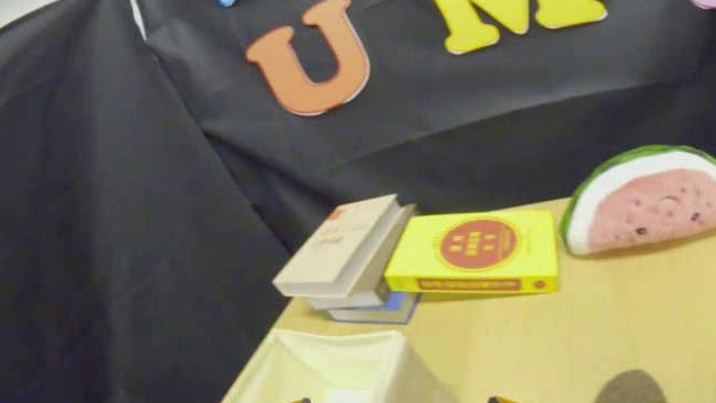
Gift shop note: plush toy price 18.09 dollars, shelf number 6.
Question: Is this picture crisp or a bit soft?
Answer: It is a bit soft, with fine details such as the small printing looking blurry.

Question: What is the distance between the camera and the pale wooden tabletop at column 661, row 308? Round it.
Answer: 30 cm

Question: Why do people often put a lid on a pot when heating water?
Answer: A lid keeps heat and steam in, so the water boils sooner.

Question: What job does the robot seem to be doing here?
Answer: Possibly sorting or picking up tabletop items

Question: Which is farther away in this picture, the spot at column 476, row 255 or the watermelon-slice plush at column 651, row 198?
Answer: the spot at column 476, row 255

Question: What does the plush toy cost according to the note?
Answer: The plush toy costs 18.09 dollars.

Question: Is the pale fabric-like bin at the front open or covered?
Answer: Open at the top

